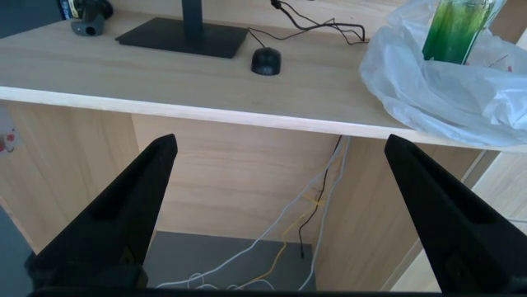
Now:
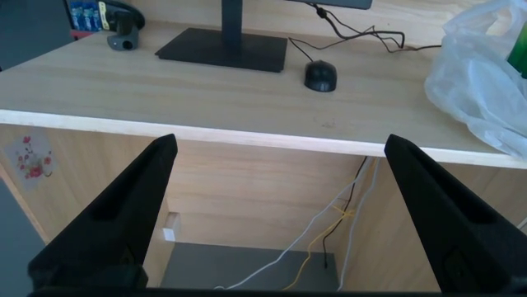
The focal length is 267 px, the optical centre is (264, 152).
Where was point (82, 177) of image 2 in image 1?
[50, 156]
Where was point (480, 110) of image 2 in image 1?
[394, 90]
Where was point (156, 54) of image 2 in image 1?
[117, 39]
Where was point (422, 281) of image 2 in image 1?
[376, 263]
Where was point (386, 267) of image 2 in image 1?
[349, 253]
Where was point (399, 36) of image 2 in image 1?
[359, 29]
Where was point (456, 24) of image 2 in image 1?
[397, 15]
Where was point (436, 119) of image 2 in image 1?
[364, 100]
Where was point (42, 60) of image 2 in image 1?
[5, 42]
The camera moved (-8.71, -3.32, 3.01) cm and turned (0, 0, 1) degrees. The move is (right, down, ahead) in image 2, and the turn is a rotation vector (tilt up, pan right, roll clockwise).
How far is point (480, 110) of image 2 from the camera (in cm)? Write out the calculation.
Same point in image 1: (394, 90)
Lens distortion: small
With the camera's turn undone = (394, 90) rotated by (0, 0, -1) degrees = (393, 88)
Parallax in x = 393 - 480 = -87 px
Pixels from centre = 393 - 264 = 129 px
Depth = (focal length * move right - pixels from centre * move ahead) / parallax = (267 * (-8.71) - 129 * 3.01) / (-87) = (-2325.57 - 388.29) / (-87) = -2713.86 / (-87) = 31.2 cm
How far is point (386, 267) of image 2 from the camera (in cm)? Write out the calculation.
Same point in image 1: (349, 253)
Lens distortion: small
With the camera's turn undone = (349, 253) rotated by (0, 0, -1) degrees = (351, 252)
Parallax in x = 351 - 386 = -35 px
Pixels from centre = 351 - 264 = 87 px
Depth = (focal length * move right - pixels from centre * move ahead) / parallax = (267 * (-8.71) - 87 * 3.01) / (-35) = (-2325.57 - 261.87) / (-35) = -2587.44 / (-35) = 73.9 cm
